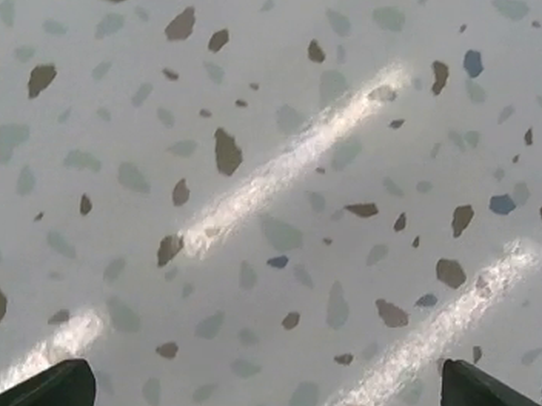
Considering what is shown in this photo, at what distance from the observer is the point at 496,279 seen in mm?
329

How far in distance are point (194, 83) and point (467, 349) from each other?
0.677 feet

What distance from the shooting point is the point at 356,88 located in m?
0.33

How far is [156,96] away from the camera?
0.32 meters

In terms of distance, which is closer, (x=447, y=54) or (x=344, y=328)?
(x=344, y=328)

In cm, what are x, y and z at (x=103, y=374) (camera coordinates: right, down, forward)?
(-8.5, 8.7, 30.0)

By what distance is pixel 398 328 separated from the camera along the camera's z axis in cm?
31.9

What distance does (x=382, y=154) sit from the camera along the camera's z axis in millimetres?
331

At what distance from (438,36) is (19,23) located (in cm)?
22.2

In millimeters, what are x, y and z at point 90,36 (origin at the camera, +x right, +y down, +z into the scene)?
(-92, -84, 322)

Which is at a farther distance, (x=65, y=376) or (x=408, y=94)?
(x=408, y=94)

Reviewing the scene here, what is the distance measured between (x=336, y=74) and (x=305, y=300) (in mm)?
124

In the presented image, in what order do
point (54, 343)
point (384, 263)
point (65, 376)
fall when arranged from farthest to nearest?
1. point (384, 263)
2. point (54, 343)
3. point (65, 376)

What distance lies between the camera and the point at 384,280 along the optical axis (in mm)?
322

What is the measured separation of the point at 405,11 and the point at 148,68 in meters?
0.14

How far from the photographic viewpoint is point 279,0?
1.101ft

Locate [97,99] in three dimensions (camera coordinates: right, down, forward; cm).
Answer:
(-8.8, -5.2, 31.8)

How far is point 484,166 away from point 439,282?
0.07 meters

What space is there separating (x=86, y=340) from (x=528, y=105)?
275 mm

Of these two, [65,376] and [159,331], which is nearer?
[65,376]

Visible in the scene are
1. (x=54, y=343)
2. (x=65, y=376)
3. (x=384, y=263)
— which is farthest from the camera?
(x=384, y=263)

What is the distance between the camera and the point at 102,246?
0.31 m

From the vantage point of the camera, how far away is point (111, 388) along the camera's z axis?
0.983ft
